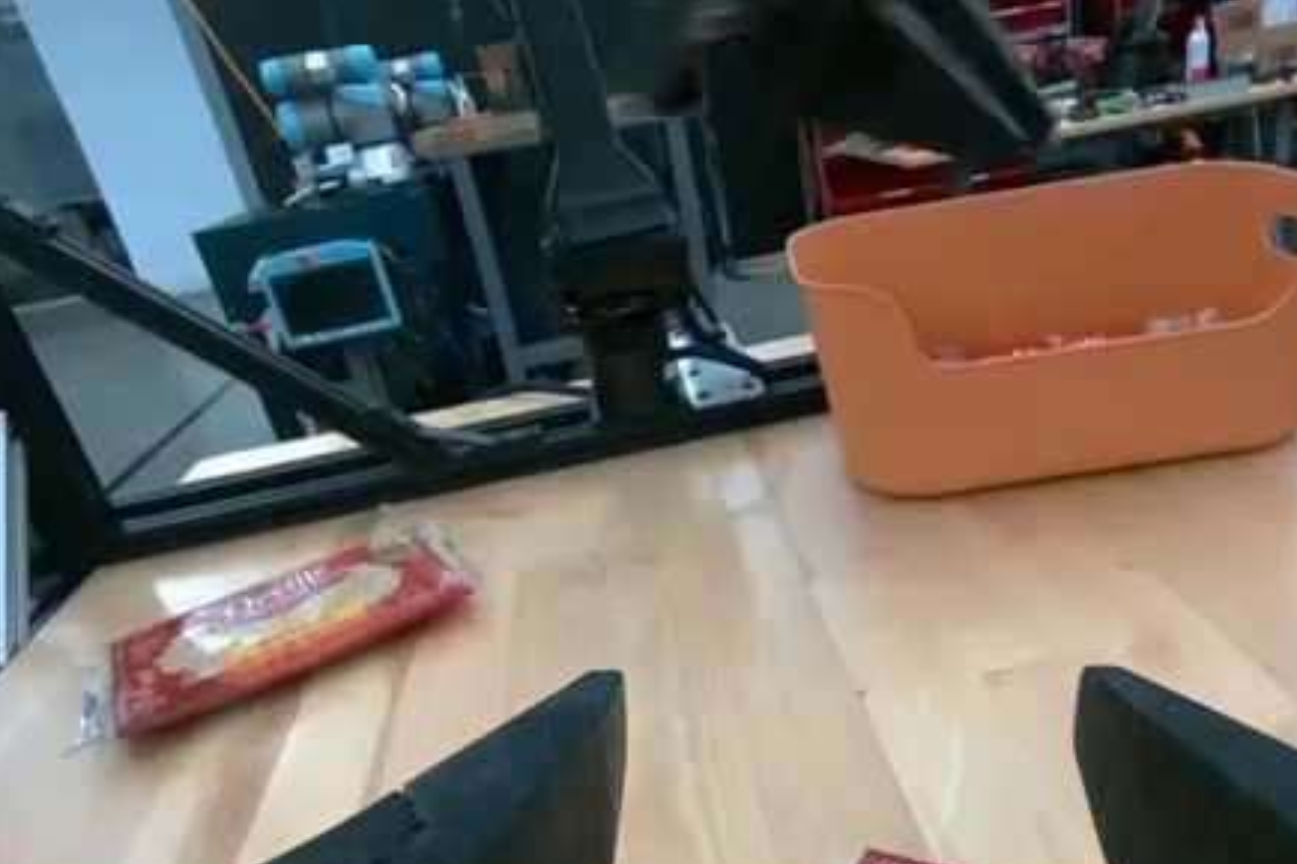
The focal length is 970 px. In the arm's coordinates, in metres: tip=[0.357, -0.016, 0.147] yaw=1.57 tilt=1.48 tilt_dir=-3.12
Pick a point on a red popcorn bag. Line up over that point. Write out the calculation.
Red popcorn bag: pixel (222, 653)
Where the gripper would land: below the picture
Gap right in the picture ≈ -0.280 m
Gap up in the picture ≈ 0.279 m
Picture right, in the arm's axes = (cos(yaw), sin(yaw)) = (cos(1.57), sin(1.57)) = (0.001, 1.000)
Picture up, in the arm's axes = (-sin(yaw), cos(yaw)) = (-1.000, 0.001)
Move = gap right * picture right + gap up * picture up = -0.280 * (0.001, 1.000) + 0.279 * (-1.000, 0.001) = (-0.279, -0.280) m
Goal = tip + move = (0.357, -0.016) + (-0.279, -0.280) = (0.078, -0.296) m
Length of the move = sqrt((-0.279)^2 + (-0.280)^2) = 0.395 m
Lined up before the move (within 0.02 m)? 0.395 >= 0.02, so no
